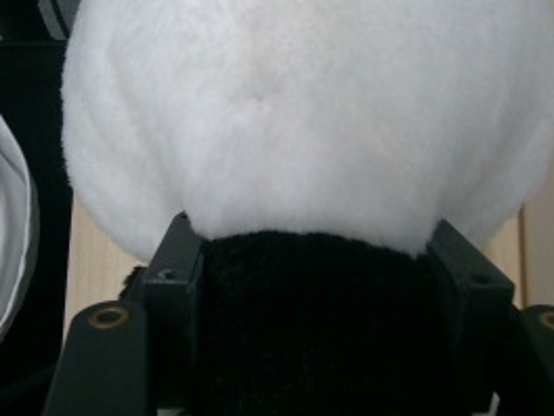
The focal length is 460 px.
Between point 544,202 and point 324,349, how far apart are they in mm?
229

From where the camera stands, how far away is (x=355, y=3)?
85mm

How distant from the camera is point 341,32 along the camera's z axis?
8.4 cm

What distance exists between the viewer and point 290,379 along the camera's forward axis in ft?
0.223

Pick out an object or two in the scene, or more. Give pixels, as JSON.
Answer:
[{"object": "black band", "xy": [320, 341]}]

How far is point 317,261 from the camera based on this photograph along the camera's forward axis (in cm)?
7.8

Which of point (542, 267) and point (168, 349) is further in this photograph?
point (542, 267)

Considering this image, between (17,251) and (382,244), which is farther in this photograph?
(17,251)

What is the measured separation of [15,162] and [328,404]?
13.10 inches

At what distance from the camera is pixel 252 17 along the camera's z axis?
0.083 metres

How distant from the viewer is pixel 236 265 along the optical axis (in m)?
0.078

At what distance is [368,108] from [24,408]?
0.239 feet

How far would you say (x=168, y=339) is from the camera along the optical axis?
0.236 ft

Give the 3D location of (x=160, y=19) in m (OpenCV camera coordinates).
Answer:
(-0.023, -0.037, 0.088)

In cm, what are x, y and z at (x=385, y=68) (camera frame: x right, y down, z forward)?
(2.0, -2.6, 8.6)

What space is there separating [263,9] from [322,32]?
1.2cm

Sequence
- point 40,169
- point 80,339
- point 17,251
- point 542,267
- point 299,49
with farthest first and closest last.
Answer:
point 40,169 > point 17,251 > point 542,267 > point 299,49 > point 80,339

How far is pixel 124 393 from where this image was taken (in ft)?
0.174
